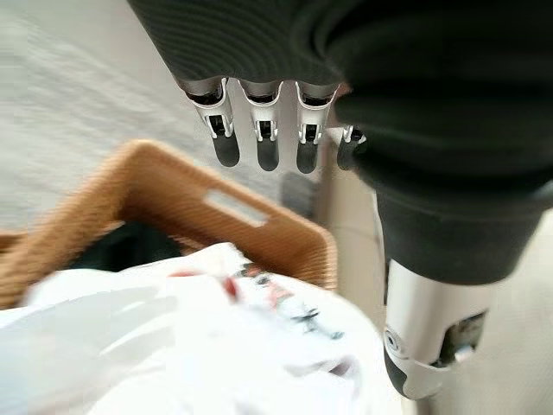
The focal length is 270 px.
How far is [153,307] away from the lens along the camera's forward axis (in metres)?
0.169

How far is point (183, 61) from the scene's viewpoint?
0.079 m

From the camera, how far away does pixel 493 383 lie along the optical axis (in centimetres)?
23.8

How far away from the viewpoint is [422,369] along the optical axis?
7.7 centimetres

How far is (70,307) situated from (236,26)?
167 millimetres

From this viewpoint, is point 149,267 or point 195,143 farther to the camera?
point 195,143

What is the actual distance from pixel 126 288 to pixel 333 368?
0.142 metres

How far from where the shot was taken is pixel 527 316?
254 millimetres

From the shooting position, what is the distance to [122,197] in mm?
301

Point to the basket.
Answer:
(251, 225)

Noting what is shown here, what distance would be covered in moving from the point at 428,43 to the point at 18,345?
195mm

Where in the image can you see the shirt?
(174, 347)

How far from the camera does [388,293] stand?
0.249 feet

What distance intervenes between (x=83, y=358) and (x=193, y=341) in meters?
0.055

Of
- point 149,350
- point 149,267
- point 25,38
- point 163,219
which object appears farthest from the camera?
point 25,38

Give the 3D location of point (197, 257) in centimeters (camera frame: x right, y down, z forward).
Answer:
(-6.9, 2.8, 22.1)

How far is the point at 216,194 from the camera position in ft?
1.112

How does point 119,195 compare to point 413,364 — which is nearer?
point 413,364

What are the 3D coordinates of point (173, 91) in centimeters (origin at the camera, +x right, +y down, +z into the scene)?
(-31.4, -38.2, 78.3)
